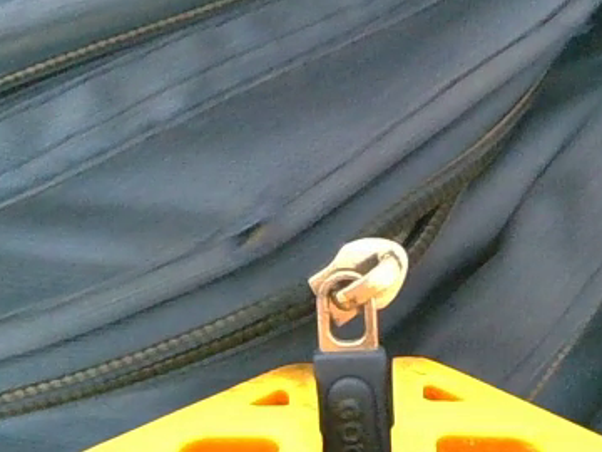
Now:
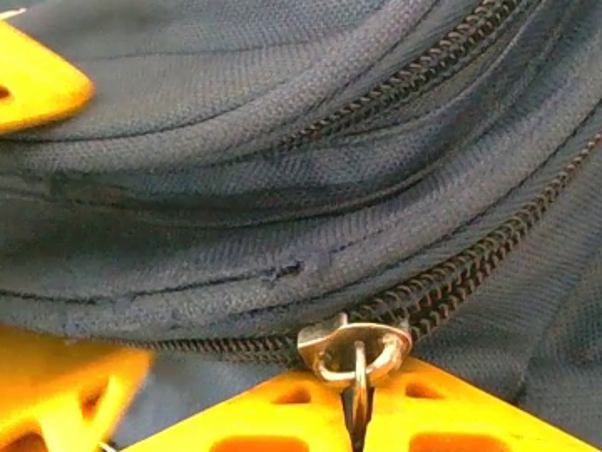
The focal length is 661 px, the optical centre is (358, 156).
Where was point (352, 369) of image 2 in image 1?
moved
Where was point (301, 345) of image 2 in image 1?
moved
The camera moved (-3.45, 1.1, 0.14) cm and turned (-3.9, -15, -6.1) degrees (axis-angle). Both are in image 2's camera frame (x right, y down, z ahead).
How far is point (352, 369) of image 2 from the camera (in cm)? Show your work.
In image 1: it moved, so can't triangulate
Depth by eye ≈ 8.4 cm
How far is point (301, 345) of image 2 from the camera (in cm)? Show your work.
In image 1: it moved, so can't triangulate
Depth by eye ≈ 8.4 cm
